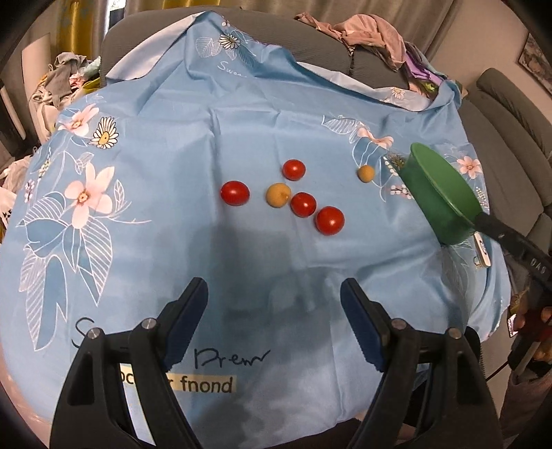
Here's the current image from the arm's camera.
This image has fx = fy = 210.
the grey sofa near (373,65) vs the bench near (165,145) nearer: the bench
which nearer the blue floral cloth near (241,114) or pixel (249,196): pixel (249,196)
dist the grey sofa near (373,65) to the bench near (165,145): 709 mm
